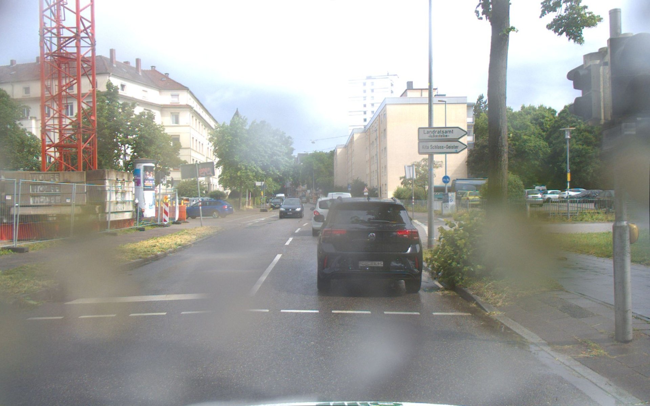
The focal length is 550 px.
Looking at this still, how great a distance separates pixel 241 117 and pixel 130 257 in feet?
172

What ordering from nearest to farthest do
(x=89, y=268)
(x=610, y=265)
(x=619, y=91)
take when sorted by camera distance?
(x=619, y=91), (x=610, y=265), (x=89, y=268)

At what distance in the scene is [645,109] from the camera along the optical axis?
5.37 metres

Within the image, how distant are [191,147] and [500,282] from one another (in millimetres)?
72736

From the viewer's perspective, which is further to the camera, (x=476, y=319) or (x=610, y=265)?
(x=610, y=265)

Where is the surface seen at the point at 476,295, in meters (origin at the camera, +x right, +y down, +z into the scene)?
(2.33, 1.45, 8.70)

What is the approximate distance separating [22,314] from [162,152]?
1687 inches

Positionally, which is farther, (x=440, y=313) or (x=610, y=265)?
(x=610, y=265)

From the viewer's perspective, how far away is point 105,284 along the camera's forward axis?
1120cm

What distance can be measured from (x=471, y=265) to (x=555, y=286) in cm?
137

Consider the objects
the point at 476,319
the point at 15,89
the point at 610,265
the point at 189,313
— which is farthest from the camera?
the point at 15,89

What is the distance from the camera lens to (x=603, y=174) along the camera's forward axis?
76.5m

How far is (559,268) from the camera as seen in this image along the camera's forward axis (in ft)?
35.4

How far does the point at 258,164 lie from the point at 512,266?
2255 inches

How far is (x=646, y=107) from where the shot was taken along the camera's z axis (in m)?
5.30

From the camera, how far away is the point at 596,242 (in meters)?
14.2

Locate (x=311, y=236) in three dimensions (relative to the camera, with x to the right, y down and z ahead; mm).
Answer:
(-307, 564, 8825)

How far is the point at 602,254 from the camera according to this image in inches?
492

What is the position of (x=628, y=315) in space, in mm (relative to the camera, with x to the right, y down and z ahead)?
(3485, 1295, 6399)

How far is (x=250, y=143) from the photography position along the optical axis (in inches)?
2523

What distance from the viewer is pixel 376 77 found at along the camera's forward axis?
15388mm

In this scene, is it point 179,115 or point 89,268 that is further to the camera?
point 179,115

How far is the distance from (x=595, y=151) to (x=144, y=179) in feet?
208
